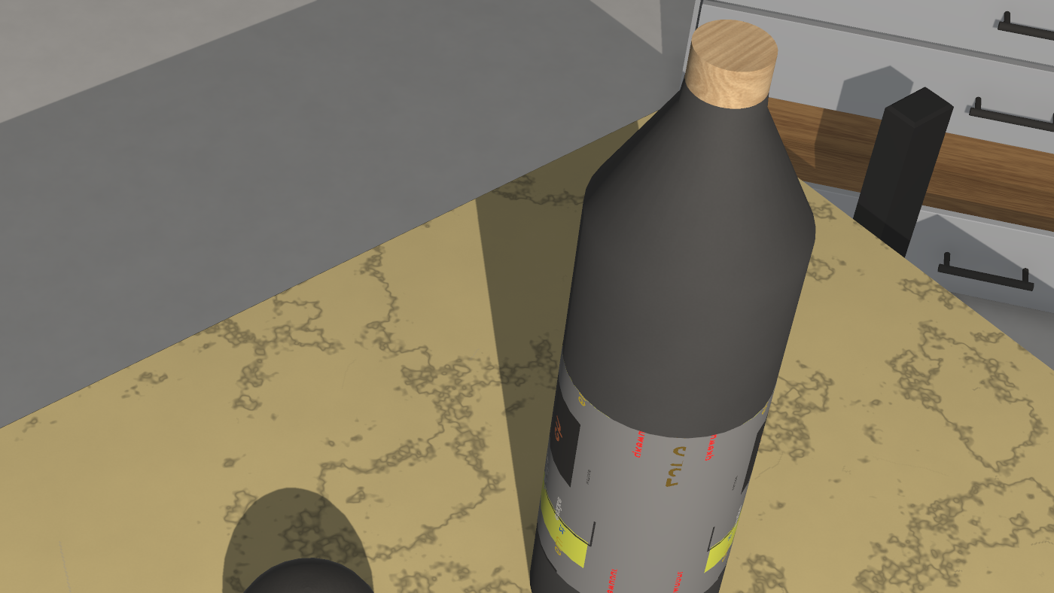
> In terms of depth, which comes first from the camera: the bottle seen at x=674, y=333 or the point at x=1031, y=259?
the bottle seen at x=674, y=333
> What's the distance between the bottle seen at x=674, y=333 and the point at x=660, y=127, in inches?
about 3.0 inches
> How far would I have to move to get from the point at x=705, y=213 to the point at x=705, y=409 in a straight line, in inches?
about 3.5 inches
> Depth to the point at x=705, y=213, please. I need it in inches.
about 24.3 inches
